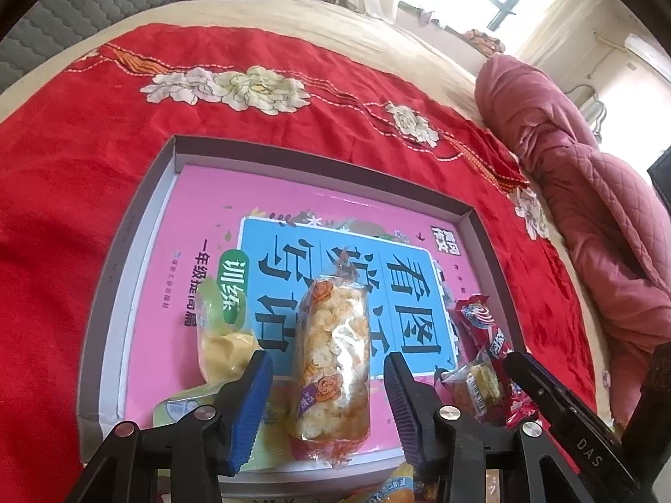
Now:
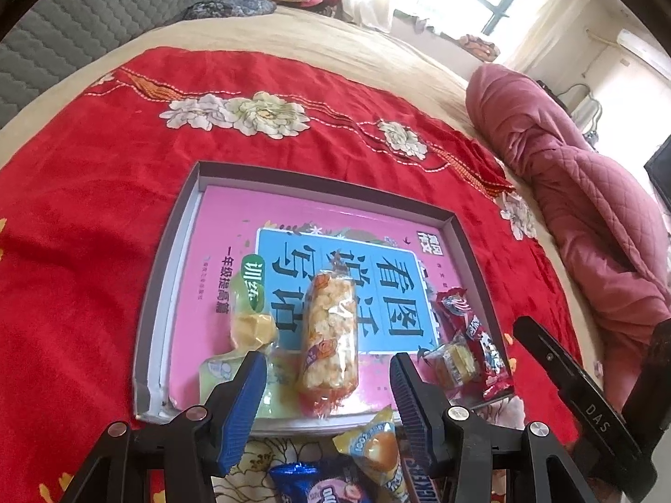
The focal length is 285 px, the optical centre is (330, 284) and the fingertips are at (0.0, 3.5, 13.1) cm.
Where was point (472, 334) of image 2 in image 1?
[497, 352]
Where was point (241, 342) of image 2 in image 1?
[212, 372]
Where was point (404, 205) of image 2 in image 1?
[417, 194]
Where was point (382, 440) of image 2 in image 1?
[398, 499]
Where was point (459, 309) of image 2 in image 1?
[481, 321]
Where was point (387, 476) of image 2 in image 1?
out of view
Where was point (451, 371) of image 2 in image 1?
[474, 397]
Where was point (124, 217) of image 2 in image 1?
[84, 202]
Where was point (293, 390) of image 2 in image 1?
[283, 430]
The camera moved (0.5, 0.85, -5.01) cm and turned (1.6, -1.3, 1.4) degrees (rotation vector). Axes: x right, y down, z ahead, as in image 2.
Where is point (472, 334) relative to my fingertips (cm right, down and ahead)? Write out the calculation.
Same point in image 1: (497, 352)
Lens distortion: too large to triangulate
Estimated depth ≈ 23.8 cm
Right of the camera ≈ 13.2 cm
Down from the camera ≈ 4.6 cm
Offset = (right, down, depth) - fingertips = (13.2, 4.6, 23.8) - (0.0, 3.5, 13.1) = (13.2, 1.1, 10.7) cm
Between the fingers? no
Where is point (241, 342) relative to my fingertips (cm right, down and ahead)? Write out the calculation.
Same point in image 1: (212, 372)
Lens distortion: too large to triangulate
Estimated depth ≈ 16.7 cm
Right of the camera ≈ -5.5 cm
Down from the camera ≈ 3.5 cm
Offset = (right, down, depth) - fingertips = (-5.5, 3.5, 16.7) - (0.0, 3.5, 13.1) = (-5.5, 0.0, 3.6) cm
Between the fingers? no
